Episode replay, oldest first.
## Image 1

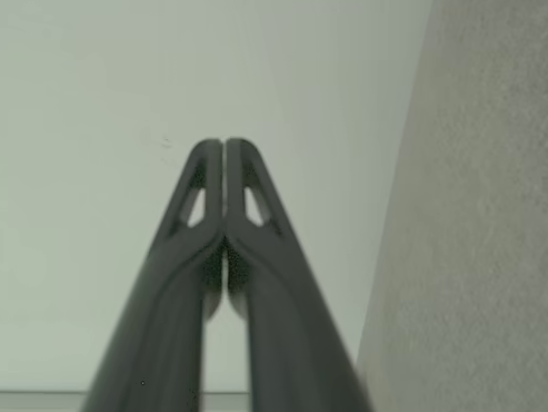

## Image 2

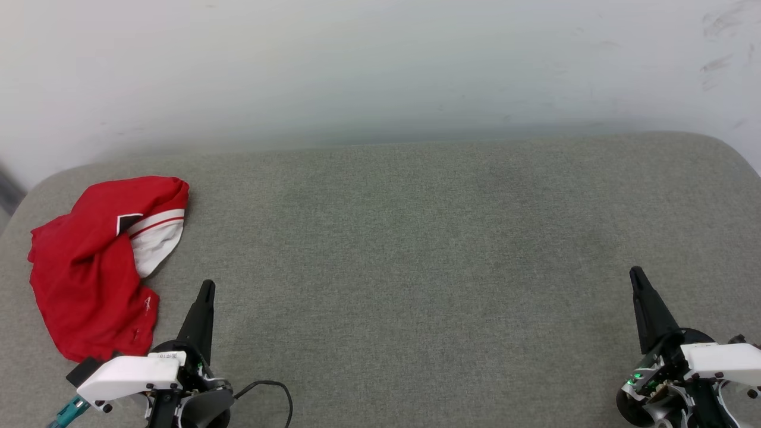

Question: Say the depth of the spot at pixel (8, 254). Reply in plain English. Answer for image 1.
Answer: Close to 825 mm.

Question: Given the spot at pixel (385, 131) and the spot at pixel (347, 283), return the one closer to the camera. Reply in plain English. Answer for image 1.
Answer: Closer: the spot at pixel (385, 131)

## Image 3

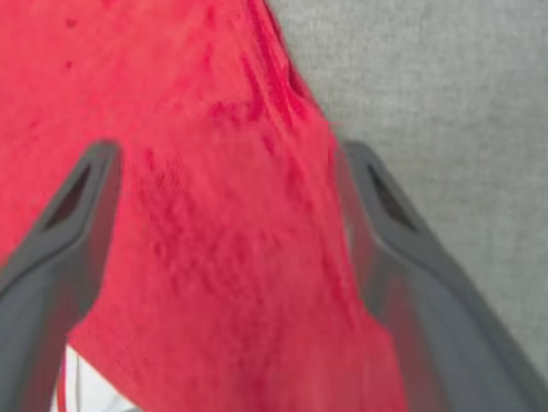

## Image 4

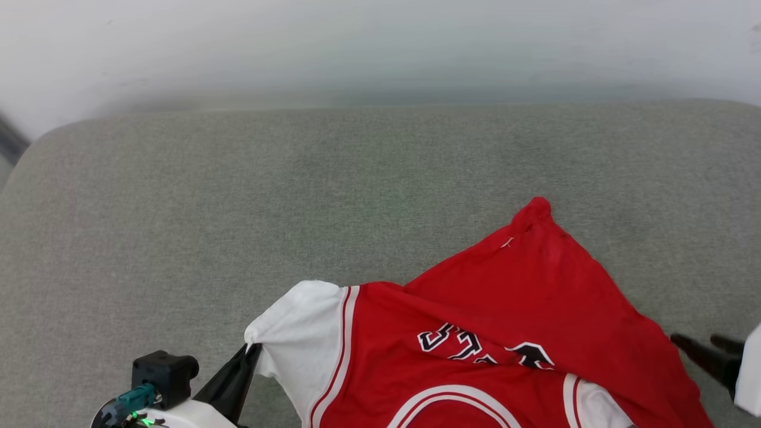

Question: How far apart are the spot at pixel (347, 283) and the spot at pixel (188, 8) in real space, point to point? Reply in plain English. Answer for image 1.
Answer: I'd say 517 mm.

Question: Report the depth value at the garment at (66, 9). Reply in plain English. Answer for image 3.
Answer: 204 mm from the camera.

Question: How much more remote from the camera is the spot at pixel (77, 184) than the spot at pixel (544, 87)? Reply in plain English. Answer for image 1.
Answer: My estimate is 509 mm.

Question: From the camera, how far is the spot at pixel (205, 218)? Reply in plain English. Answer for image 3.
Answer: It's 203 mm away.

